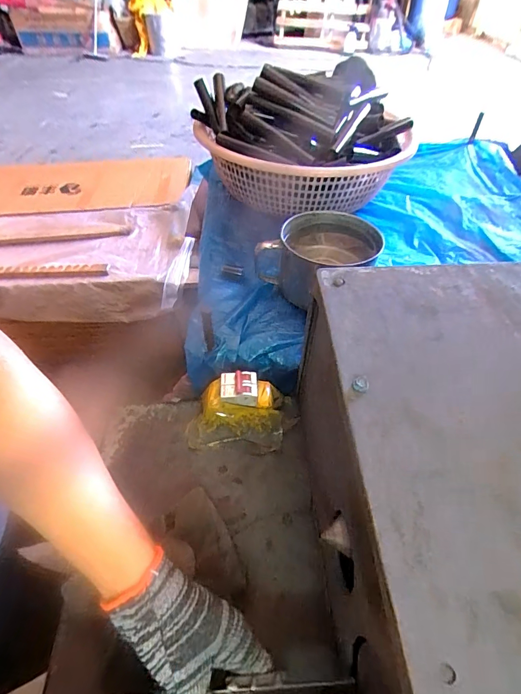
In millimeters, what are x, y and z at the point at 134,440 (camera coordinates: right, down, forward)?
(-165, 121, 478)

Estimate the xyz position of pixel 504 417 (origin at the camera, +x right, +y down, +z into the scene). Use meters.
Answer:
(0.163, 0.047, 0.244)

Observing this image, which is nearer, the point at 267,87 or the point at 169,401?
the point at 169,401

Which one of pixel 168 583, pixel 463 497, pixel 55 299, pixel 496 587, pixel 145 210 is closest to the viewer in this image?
pixel 496 587

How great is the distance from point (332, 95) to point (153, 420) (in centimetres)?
62.8

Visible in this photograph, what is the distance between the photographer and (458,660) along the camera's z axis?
17.0cm

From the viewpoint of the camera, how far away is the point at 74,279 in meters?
1.17

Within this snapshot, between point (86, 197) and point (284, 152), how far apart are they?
124.7 cm

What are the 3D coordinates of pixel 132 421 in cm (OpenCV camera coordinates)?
(-17.2, 10.1, 49.5)

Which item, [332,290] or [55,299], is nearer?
[332,290]

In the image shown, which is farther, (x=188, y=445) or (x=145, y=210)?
(x=145, y=210)

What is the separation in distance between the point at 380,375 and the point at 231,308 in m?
0.31

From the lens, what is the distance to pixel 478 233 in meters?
0.65

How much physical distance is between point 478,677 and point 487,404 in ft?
0.49

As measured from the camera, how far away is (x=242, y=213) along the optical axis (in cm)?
73.0

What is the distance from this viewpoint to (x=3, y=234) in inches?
53.64

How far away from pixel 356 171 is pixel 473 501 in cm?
51.1

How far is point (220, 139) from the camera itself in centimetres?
61.2

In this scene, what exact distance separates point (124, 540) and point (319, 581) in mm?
209

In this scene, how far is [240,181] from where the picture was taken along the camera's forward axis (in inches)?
25.48

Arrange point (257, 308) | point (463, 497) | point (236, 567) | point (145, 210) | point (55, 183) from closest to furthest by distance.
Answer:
point (463, 497), point (236, 567), point (257, 308), point (145, 210), point (55, 183)

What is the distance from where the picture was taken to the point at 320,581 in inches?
14.73

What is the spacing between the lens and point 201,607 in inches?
10.75
